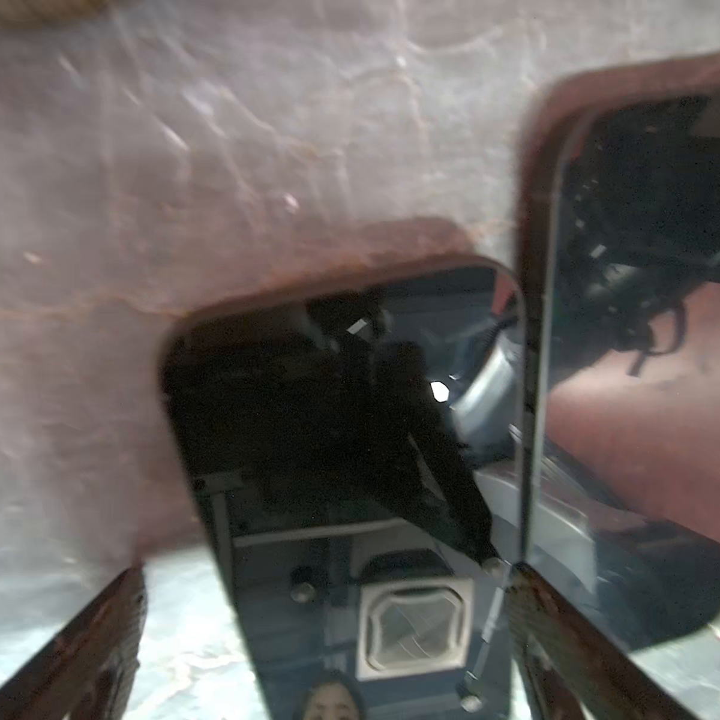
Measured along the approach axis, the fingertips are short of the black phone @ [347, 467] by 0.6 cm.
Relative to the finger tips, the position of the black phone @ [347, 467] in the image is higher.
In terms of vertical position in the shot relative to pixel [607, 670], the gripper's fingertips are further up.
